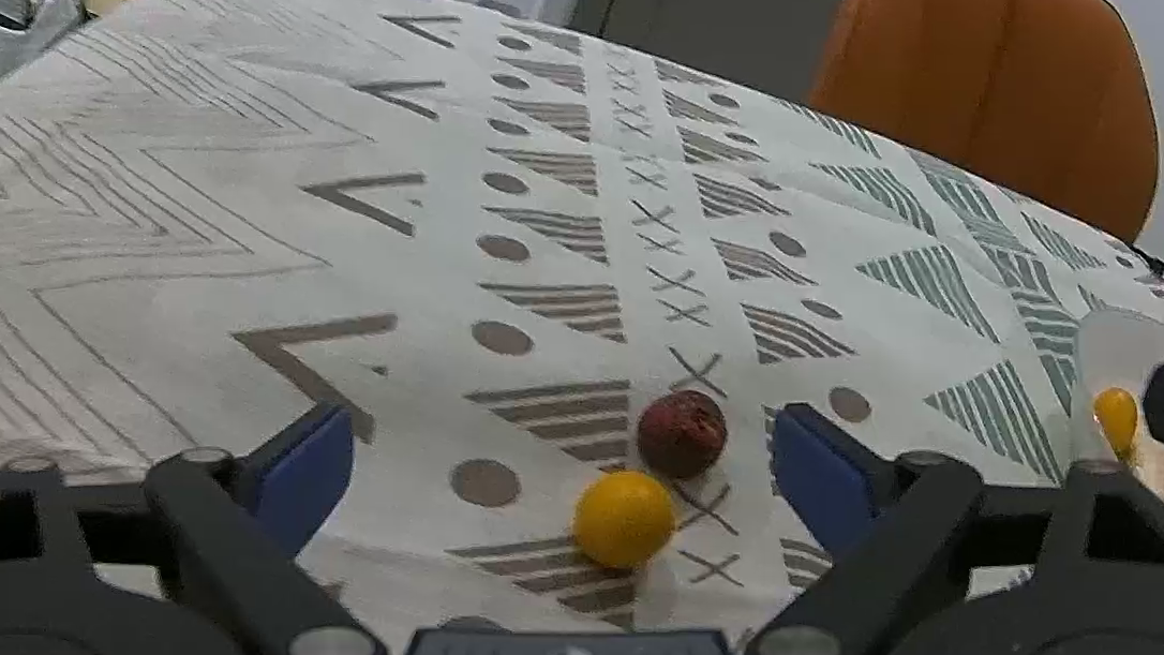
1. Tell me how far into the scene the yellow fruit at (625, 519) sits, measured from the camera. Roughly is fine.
18 centimeters
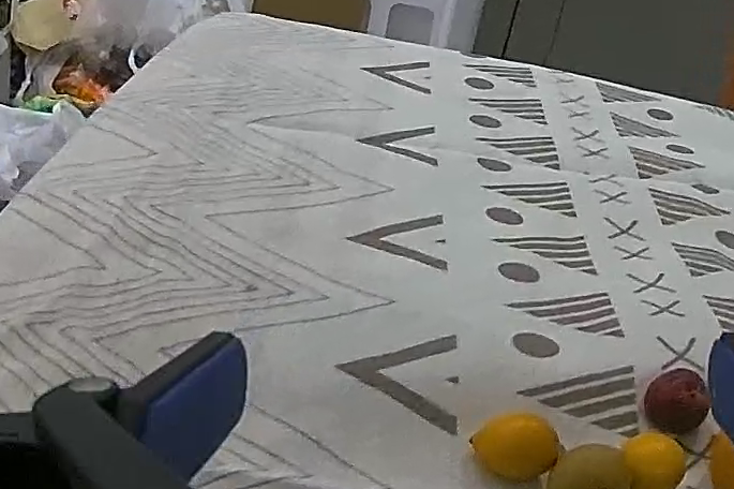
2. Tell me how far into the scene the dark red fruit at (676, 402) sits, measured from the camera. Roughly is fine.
28 centimeters
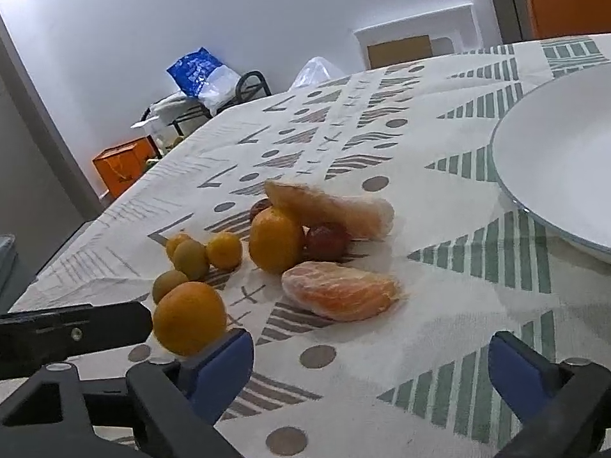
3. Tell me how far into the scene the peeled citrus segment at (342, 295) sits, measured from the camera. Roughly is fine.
22 centimeters
